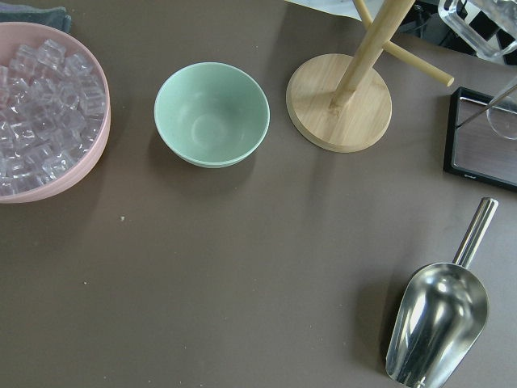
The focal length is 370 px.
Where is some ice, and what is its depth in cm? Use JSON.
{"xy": [40, 112], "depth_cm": 42.2}
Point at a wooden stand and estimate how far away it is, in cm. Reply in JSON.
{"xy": [339, 101], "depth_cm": 50.0}
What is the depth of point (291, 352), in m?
0.423
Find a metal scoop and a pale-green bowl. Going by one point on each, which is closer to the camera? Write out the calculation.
Metal scoop: at (436, 324), depth: about 43.2 cm
Pale-green bowl: at (212, 112), depth: about 48.6 cm
Depths: 43.2 < 48.6
Closer: metal scoop
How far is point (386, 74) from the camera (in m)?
0.551
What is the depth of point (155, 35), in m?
0.524
